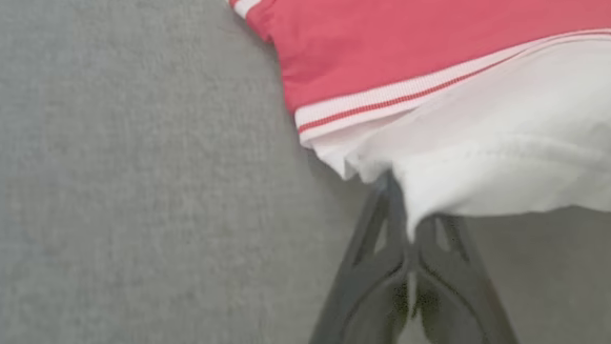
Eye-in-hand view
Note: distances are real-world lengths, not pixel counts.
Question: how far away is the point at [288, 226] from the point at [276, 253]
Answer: 1.0cm.

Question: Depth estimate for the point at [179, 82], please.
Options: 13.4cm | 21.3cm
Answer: 21.3cm

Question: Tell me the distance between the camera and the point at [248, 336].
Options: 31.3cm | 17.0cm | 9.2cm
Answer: 17.0cm

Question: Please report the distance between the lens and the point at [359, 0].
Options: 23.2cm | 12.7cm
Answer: 23.2cm

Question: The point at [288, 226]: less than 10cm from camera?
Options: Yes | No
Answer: No

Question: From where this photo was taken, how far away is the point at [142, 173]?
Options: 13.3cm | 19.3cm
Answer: 19.3cm

